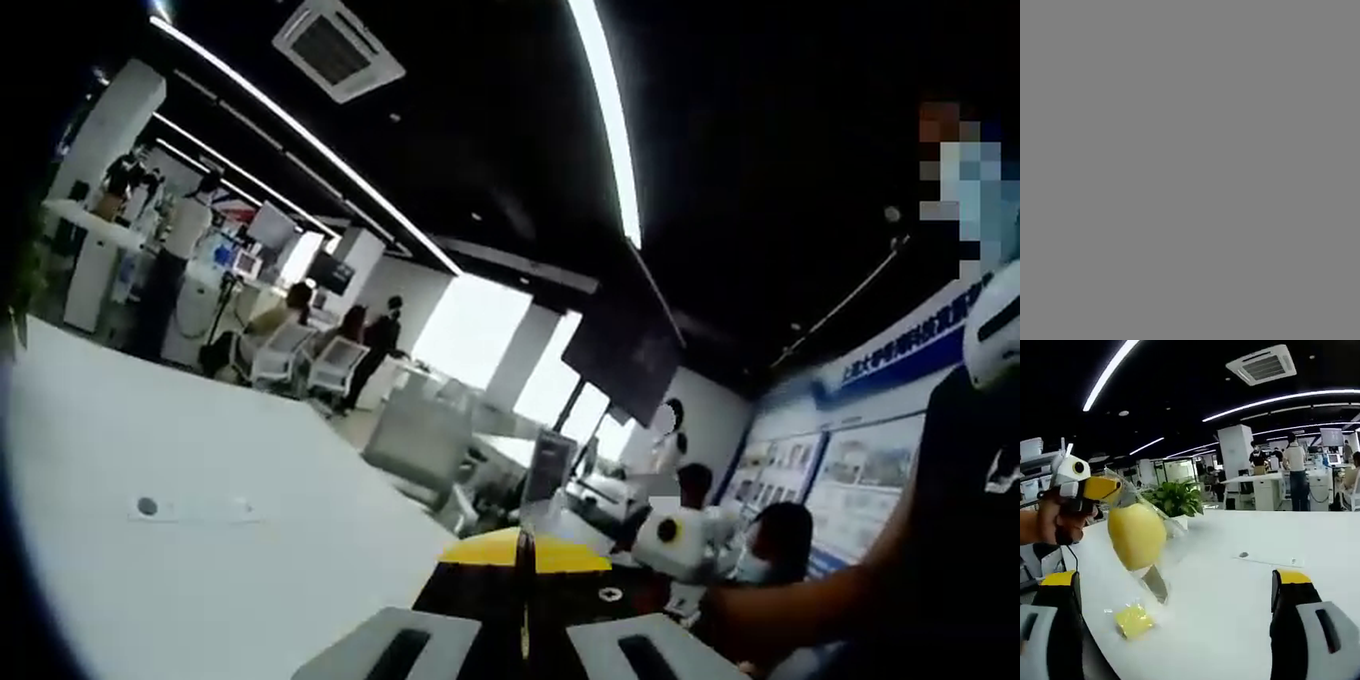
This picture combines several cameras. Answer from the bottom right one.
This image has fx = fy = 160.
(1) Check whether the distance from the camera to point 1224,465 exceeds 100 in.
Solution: yes
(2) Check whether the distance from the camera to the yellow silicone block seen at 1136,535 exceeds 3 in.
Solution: yes
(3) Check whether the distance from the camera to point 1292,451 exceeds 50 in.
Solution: yes
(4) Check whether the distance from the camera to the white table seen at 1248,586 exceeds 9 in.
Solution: yes
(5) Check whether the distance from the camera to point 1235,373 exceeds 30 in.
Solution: yes
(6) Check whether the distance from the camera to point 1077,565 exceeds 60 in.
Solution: no
